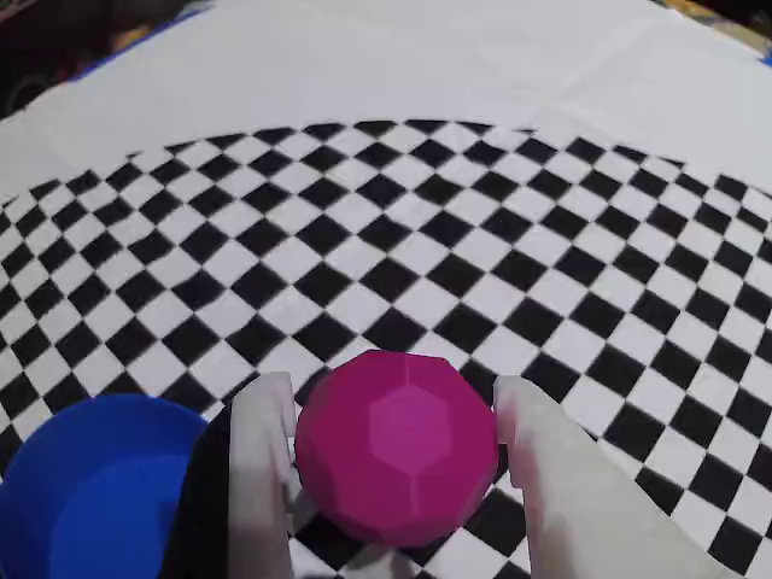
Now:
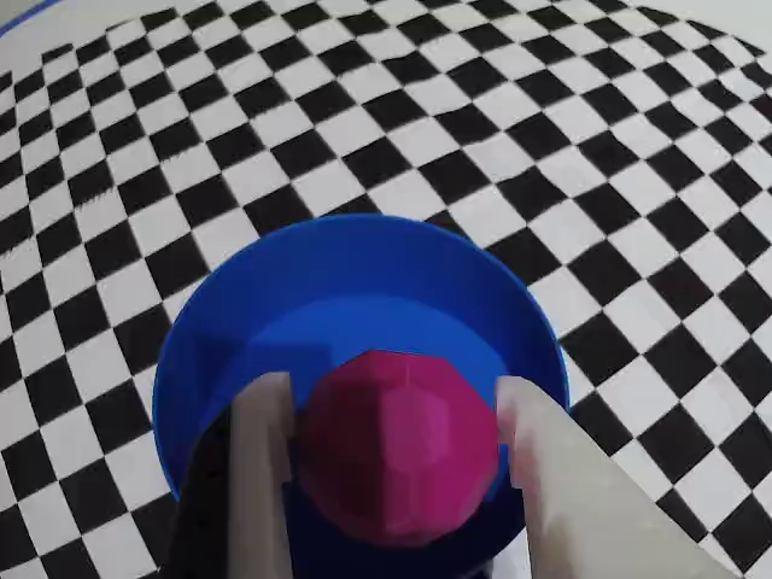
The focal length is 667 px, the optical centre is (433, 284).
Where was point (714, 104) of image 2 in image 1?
[431, 202]
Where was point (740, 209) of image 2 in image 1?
[458, 300]
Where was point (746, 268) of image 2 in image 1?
[468, 355]
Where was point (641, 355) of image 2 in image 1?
hidden
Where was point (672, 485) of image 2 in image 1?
[418, 567]
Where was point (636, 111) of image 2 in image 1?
[349, 235]
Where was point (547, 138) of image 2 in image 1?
[266, 285]
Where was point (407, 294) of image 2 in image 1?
[161, 450]
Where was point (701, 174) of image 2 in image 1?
[416, 277]
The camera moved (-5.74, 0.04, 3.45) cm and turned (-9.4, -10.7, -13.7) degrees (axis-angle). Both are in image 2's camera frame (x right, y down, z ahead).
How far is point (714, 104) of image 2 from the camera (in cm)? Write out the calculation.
Match in image 1: (431, 202)
Lens distortion: too large to triangulate
Depth ≈ 27.2 cm
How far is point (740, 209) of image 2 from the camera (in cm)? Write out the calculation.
Match in image 1: (458, 300)
Lens distortion: too large to triangulate
Depth ≈ 23.9 cm
